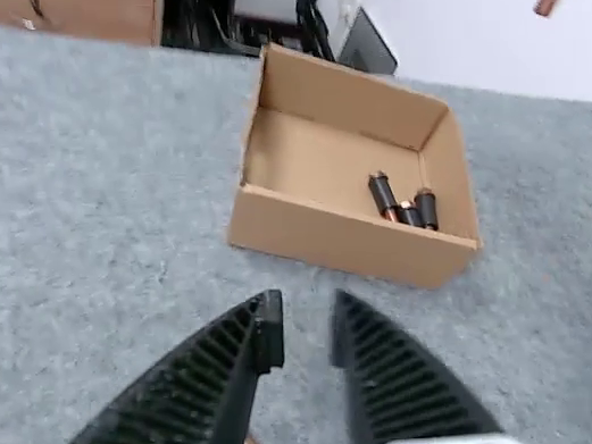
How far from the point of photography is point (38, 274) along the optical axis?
358 millimetres

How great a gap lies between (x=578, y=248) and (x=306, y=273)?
26.6cm

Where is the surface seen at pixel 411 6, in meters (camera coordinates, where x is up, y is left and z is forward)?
(0.429, -0.230, 1.019)

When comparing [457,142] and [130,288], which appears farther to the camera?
[457,142]

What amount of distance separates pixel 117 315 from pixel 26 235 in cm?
9.5

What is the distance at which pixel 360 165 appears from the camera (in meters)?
0.49

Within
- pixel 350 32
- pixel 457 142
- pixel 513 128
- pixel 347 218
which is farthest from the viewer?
pixel 350 32

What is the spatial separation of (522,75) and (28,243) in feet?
2.49

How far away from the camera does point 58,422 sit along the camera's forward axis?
302 mm

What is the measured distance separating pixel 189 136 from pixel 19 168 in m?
0.14

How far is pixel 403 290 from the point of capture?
0.41 meters

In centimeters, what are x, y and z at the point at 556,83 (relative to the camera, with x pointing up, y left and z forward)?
(21.0, -39.4, 77.5)

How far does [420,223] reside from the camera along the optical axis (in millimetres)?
439

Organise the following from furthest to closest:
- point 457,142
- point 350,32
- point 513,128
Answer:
point 350,32 > point 513,128 > point 457,142

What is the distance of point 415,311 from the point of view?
396 millimetres

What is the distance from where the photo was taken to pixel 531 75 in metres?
0.81

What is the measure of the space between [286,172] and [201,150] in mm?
78

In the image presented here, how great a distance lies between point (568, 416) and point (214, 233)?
28.9 cm

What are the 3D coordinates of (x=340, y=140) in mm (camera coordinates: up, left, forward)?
(81, -44, 507)

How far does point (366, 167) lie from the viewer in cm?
49.0

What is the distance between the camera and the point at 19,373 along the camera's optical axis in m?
0.32

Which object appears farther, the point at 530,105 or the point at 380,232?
the point at 530,105

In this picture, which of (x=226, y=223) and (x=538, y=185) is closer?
(x=226, y=223)
